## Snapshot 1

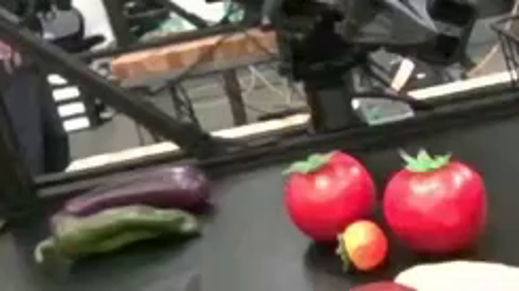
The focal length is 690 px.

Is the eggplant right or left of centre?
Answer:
left
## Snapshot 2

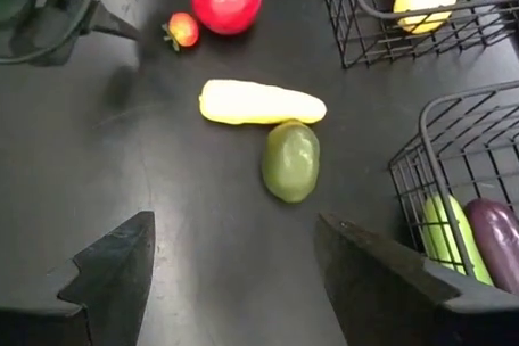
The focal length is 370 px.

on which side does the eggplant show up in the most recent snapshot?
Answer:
right
